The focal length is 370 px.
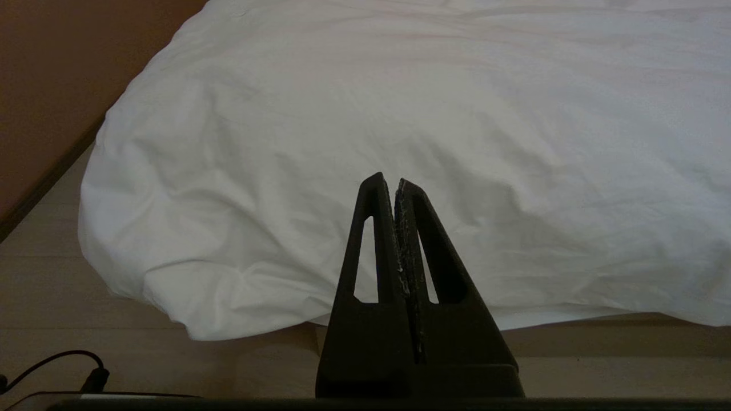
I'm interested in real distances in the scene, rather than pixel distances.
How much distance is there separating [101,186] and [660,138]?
0.549m

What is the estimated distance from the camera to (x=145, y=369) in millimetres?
746

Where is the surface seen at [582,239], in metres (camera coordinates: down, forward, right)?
(0.031, 0.352, 0.207)

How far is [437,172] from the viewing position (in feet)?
1.137

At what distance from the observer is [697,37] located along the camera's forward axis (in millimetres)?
470

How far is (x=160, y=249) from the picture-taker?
33.5 cm

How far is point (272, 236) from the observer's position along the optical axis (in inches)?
13.44

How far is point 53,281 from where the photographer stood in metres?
0.880

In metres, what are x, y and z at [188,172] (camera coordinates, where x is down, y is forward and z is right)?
(-0.035, 0.373, -0.180)

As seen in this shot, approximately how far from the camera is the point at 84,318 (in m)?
0.817

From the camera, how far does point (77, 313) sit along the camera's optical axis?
2.707 feet

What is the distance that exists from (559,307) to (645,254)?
0.495 feet

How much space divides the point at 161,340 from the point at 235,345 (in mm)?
161

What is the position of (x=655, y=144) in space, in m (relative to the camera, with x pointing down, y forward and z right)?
(-0.059, 0.346, 0.274)

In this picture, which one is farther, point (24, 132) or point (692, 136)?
point (24, 132)

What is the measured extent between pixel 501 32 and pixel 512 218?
252 mm

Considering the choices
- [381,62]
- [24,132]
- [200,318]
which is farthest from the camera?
[24,132]

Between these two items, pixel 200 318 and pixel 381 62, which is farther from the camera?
pixel 381 62

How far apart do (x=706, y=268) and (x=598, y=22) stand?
1.146ft

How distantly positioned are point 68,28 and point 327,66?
4.231 feet

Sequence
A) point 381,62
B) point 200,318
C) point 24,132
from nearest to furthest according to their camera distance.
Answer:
point 200,318, point 381,62, point 24,132

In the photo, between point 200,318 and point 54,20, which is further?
point 54,20

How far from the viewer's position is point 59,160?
114.8 cm
